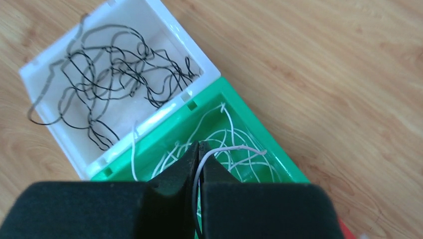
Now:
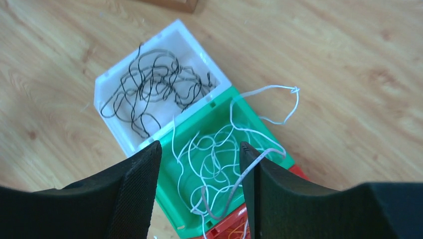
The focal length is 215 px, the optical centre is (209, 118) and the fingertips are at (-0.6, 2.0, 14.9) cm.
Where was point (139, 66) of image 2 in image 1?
[85, 50]
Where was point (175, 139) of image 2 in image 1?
[137, 158]
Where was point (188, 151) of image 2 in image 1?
[163, 167]
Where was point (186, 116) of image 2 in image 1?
[153, 124]
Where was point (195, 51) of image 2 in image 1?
[168, 27]
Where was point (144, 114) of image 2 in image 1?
[104, 117]
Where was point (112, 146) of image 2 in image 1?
[65, 159]
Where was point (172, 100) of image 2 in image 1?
[143, 96]
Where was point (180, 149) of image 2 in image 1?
[152, 166]
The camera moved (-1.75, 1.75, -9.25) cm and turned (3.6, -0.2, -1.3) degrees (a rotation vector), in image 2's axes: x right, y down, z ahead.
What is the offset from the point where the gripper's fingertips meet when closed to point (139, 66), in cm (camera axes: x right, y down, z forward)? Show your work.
In image 1: (85, 50)
Lens distortion: small
With the camera's turn undone = (85, 50) rotated by (-3.6, 0.2, 1.3) degrees = (90, 62)
Shift in x = 90 - 139 = -49 px
Pixels from centre = 90 - 209 = -119 px
Depth = (focal length × move right - pixels from centre × move ahead) / shift = (215 × (-1.75) - (-119) × (-9.25)) / (-49) = (-376.25 - 1100.75) / (-49) = -1477 / (-49) = 30.1 cm
Right of the camera = (x - centre x) × depth / focal length = (139 - 209) × 30.1 / 215 = -9.8 cm
Down from the camera = (y - centre y) × depth / focal length = (66 - 118) × 30.1 / 215 = -7.3 cm
Offset = (right, down, depth) - fingertips = (-9.8, -7.3, 30.1) - (-0.6, 2.0, 14.9) = (-9.2, -9.3, 15.2) cm
Between the fingers? no
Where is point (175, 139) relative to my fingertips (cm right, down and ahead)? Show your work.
In image 1: (137, 158)
Lens distortion: small
With the camera's turn undone = (137, 158) rotated by (-3.6, 0.2, 1.3) degrees = (136, 170)
Shift in x = 136 - 175 = -39 px
Pixels from centre = 136 - 209 = -73 px
Depth = (focal length × move right - pixels from centre × move ahead) / shift = (215 × (-1.75) - (-73) × (-9.25)) / (-39) = (-376.25 - 675.25) / (-39) = -1051.5 / (-39) = 27.0 cm
Right of the camera = (x - centre x) × depth / focal length = (175 - 209) × 27.0 / 215 = -4.3 cm
Down from the camera = (y - centre y) × depth / focal length = (139 - 118) × 27.0 / 215 = 2.6 cm
Offset = (right, down, depth) - fingertips = (-4.3, 2.6, 27.0) - (-0.6, 2.0, 14.9) = (-3.7, 0.6, 12.1) cm
Between the fingers? no
